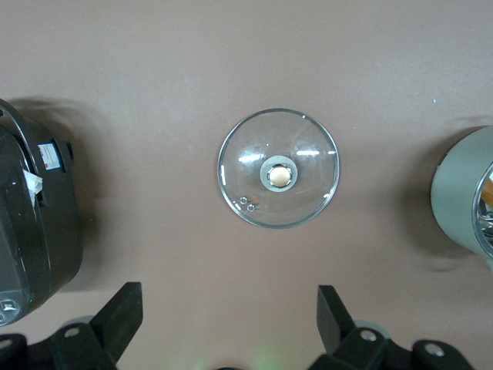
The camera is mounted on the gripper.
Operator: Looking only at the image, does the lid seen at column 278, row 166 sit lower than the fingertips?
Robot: no
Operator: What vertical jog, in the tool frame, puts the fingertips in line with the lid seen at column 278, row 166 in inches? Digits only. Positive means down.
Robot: -2.7
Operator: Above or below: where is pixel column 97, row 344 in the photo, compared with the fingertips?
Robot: below
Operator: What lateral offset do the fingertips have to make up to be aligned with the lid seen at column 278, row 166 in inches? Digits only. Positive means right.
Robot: 2.5
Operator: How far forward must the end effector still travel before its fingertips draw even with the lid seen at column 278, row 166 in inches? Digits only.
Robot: 15.2
